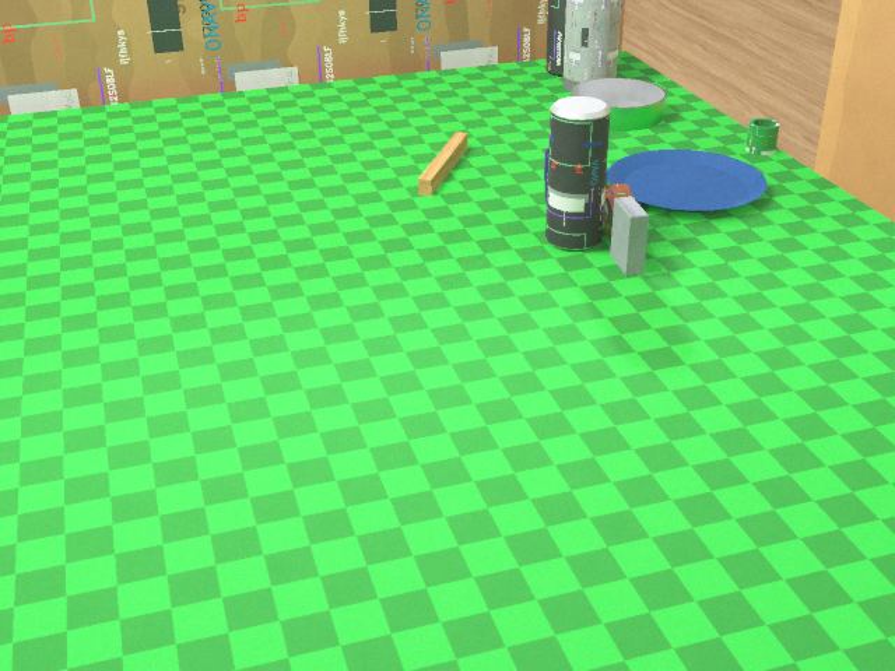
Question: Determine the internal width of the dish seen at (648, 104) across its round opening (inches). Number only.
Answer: 4.3

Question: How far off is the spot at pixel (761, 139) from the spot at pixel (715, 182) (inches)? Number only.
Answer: 4.2

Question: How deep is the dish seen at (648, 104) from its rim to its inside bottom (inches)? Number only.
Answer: 1.1

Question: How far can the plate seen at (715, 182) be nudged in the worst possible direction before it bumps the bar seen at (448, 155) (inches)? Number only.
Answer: 6.6

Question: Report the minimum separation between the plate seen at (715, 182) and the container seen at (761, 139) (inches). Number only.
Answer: 2.0

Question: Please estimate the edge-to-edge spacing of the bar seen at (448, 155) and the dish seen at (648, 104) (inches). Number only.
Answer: 6.0

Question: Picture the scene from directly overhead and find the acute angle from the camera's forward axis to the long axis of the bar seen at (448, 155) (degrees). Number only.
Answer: 17

